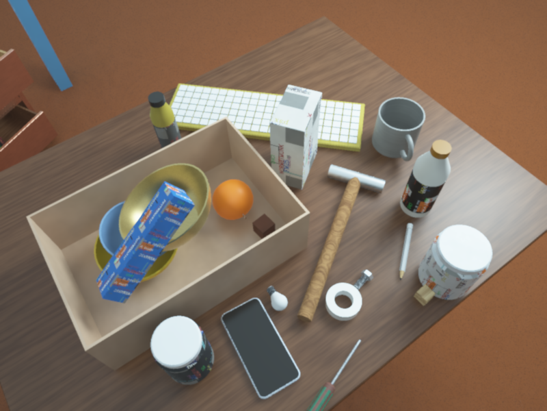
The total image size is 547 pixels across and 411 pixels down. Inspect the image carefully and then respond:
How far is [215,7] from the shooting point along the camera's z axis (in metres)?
2.278

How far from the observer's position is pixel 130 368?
0.696 m

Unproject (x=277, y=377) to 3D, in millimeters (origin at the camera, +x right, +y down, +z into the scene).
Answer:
(7, 264, 676)

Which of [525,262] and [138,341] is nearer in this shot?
[138,341]

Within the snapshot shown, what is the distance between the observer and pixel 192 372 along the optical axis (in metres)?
0.625

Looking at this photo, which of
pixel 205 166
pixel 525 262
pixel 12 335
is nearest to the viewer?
pixel 12 335

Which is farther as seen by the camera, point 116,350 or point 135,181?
point 135,181

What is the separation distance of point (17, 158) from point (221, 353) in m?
1.374

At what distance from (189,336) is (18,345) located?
32.7cm

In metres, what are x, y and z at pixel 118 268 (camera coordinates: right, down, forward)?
(-0.223, 0.090, 0.630)

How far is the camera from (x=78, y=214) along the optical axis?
0.772m

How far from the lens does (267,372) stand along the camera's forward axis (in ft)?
2.228

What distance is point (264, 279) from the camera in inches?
30.37

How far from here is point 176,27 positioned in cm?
219.4

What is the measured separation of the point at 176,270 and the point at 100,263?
0.423 feet

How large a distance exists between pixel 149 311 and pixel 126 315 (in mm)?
143

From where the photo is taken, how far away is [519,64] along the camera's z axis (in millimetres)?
1986
